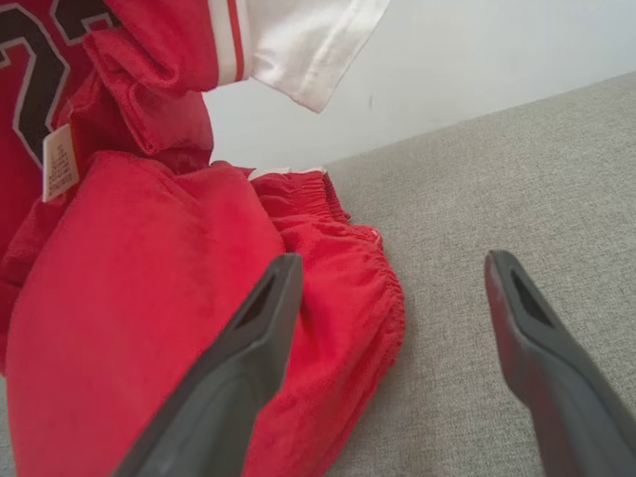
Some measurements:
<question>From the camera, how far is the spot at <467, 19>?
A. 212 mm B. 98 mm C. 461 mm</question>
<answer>C.</answer>
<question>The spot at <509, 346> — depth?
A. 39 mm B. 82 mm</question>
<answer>B.</answer>
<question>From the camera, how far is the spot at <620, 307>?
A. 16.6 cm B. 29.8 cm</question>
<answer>A.</answer>
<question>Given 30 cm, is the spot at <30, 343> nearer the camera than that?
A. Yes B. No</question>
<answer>A.</answer>
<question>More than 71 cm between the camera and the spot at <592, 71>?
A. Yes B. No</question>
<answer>B.</answer>
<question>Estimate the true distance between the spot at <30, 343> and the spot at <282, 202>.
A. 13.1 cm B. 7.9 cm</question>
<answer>A.</answer>
